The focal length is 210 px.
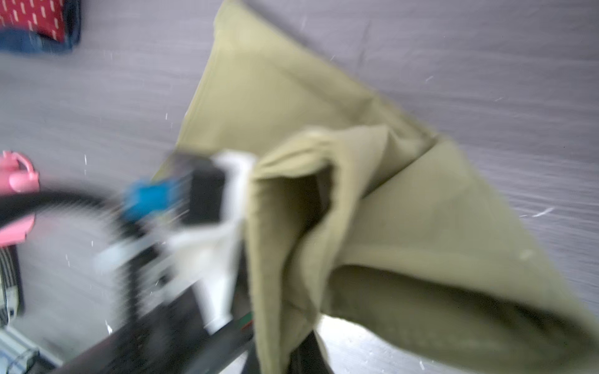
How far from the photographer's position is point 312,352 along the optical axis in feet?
0.20

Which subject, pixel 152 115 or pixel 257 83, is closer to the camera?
pixel 257 83

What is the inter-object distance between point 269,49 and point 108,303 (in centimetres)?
40.5

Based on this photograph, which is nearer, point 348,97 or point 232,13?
point 348,97

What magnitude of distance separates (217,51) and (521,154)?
0.30 meters

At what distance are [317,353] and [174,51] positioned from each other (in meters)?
0.31

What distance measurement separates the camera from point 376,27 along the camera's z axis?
0.623 feet

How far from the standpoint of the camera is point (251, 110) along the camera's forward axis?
0.775 feet

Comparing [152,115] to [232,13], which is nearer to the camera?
[232,13]

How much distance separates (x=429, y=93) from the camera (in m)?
0.18

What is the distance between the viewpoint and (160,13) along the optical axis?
0.837 ft

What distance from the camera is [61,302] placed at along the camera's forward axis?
35.2 centimetres

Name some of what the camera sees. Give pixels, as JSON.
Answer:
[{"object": "cloth", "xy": [404, 211]}]

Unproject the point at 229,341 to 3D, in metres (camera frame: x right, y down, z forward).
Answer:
(-0.034, 0.085, 0.125)

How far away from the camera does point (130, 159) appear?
28.5 centimetres

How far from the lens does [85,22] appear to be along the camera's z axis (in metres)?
0.29

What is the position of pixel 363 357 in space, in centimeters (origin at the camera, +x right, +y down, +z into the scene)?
(7.8, 16.1, 21.3)

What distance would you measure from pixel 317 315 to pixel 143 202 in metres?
0.09
